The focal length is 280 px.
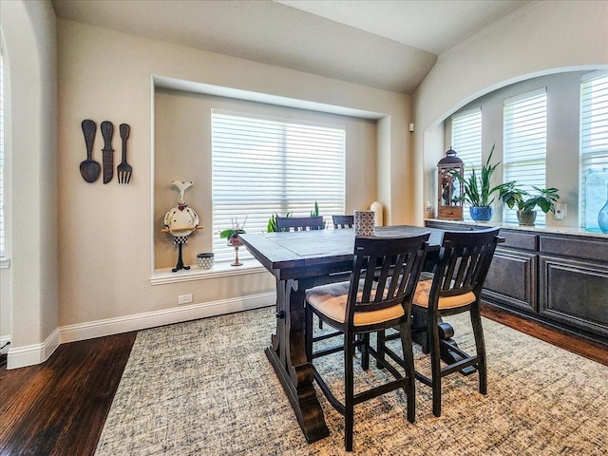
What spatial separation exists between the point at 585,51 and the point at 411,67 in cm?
176

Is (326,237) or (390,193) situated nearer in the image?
(326,237)

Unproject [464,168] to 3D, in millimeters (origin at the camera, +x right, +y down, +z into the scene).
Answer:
(2203, -817, 3832)

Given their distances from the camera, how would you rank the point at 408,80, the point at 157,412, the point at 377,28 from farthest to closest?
the point at 408,80, the point at 377,28, the point at 157,412

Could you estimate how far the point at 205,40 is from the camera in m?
2.78

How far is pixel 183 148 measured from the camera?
10.4 feet

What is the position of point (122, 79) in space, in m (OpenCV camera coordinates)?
(-1.68, -1.37, 2.57)

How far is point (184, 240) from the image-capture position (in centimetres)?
305

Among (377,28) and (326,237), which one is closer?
(326,237)

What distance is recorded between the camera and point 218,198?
341 centimetres

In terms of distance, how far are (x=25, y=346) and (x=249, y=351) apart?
5.48ft

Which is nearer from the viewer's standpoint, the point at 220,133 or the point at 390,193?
the point at 220,133

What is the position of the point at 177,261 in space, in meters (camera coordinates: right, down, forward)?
(-1.45, 0.39, 3.18)

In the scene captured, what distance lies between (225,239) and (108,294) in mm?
1323

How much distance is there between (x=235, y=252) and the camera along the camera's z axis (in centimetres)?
350

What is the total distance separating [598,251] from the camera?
231cm

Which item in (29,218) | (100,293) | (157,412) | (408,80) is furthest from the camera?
(408,80)

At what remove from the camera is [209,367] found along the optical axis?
6.73 ft

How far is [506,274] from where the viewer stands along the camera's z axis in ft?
9.83

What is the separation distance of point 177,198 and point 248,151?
1036 mm

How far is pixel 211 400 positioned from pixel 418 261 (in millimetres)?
1485

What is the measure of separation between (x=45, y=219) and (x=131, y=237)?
62 cm

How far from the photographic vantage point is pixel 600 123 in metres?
2.74
